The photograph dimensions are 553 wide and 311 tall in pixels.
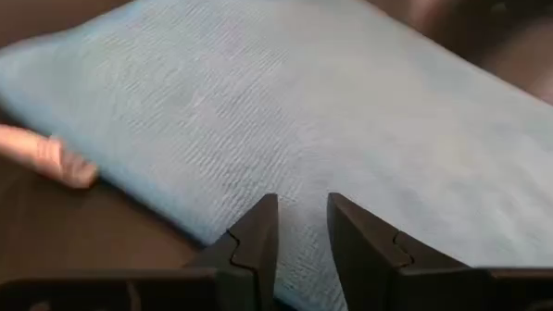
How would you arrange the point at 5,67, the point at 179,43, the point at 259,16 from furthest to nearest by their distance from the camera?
the point at 259,16 → the point at 179,43 → the point at 5,67

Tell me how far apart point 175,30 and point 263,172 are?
0.289 feet

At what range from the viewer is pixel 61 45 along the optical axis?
0.420 ft

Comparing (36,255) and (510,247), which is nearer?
(36,255)

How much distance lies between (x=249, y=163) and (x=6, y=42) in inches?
4.60

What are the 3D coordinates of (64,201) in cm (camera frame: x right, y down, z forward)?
(-7.1, 1.5, 9.9)

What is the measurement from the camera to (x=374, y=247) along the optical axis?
6.6 cm

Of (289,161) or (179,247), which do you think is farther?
(289,161)

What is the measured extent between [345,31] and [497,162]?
11.0 cm

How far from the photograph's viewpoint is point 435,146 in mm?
148

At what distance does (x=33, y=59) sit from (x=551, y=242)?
0.775ft

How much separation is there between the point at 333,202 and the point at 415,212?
0.05 metres

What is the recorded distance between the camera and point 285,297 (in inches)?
3.85

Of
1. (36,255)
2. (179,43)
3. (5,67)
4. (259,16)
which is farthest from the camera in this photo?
(259,16)

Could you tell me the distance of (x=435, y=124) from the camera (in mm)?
156

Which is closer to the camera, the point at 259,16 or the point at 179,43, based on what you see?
the point at 179,43

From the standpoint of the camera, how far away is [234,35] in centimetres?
15.7

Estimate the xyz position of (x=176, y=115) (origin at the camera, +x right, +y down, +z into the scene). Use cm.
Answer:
(-4.1, -1.7, 12.4)

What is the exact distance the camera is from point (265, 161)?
0.12 meters

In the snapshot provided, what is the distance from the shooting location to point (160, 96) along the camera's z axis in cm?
12.7

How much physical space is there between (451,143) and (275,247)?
0.373 feet

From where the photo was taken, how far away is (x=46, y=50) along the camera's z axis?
0.409 feet

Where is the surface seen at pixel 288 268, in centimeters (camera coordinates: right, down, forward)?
(0.4, 3.9, 10.3)
